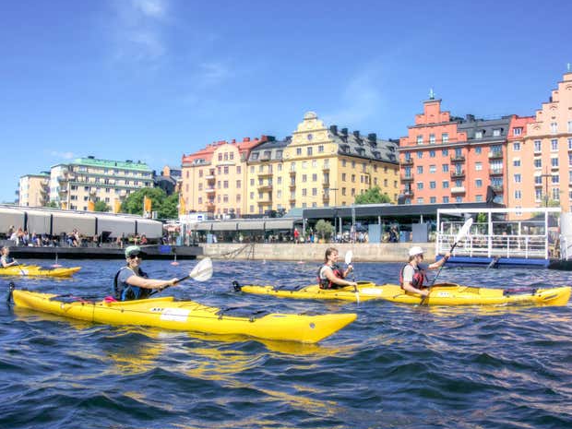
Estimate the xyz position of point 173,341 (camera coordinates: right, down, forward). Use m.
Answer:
(-1.91, 2.18, 10.09)

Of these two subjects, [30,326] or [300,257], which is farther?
[300,257]

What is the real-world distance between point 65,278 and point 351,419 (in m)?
20.2

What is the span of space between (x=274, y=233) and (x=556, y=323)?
60838mm

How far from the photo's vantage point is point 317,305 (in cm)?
1456

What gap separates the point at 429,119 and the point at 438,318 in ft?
224

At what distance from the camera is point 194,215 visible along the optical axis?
64.5 metres

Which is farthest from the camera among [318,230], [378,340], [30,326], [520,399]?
[318,230]

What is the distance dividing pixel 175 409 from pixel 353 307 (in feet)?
25.8

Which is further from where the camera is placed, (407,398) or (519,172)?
(519,172)

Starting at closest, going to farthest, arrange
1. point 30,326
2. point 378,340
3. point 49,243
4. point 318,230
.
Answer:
point 378,340 < point 30,326 < point 49,243 < point 318,230

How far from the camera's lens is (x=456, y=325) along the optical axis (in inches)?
457

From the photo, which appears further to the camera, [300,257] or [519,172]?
[519,172]

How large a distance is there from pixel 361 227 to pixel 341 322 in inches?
2098

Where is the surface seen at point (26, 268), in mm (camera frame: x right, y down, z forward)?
(-10261, 2115, 23565)

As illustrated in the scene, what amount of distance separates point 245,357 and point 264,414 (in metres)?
2.69

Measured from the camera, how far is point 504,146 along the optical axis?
71323 mm

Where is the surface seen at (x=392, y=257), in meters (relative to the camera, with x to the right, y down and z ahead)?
(9.11, 3.71, 49.32)

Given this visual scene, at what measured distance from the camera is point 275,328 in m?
9.79

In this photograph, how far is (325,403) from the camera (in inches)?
261

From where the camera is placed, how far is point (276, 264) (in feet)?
157

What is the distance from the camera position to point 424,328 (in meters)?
11.2

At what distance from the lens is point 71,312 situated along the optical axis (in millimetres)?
12324
